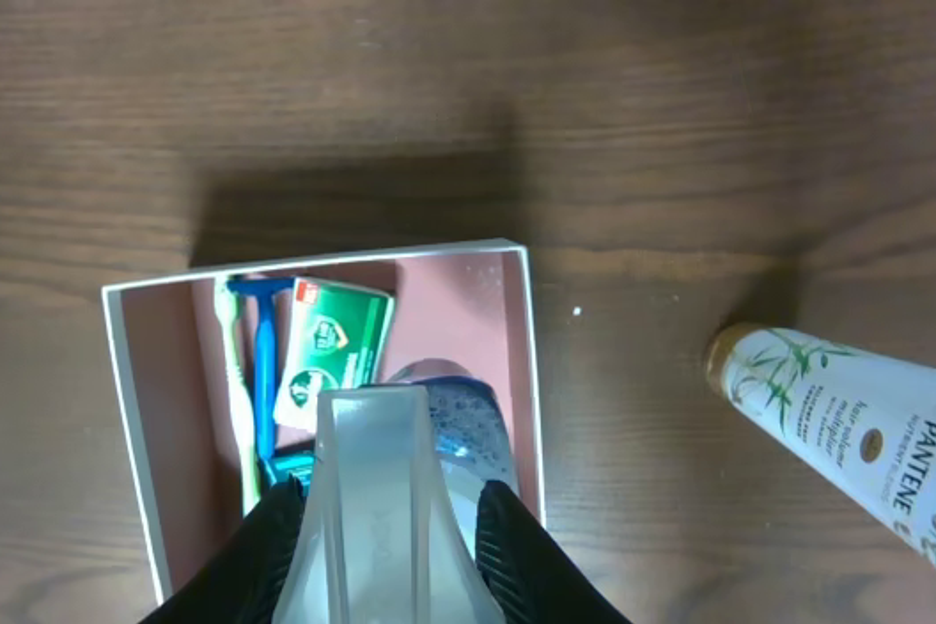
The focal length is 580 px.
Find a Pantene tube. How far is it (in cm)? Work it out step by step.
Pixel: (846, 426)
Edges: (825, 478), (917, 363)
Span in the image = √((917 - 825)² + (478 - 363)²) = 147 px
True span ≈ 5.5 cm
Depth = focal length · true span / span in the image = 580 · 5.5 / 147 = 21.7 cm
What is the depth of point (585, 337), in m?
0.336
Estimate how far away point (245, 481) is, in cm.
35.3
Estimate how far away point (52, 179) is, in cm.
34.9
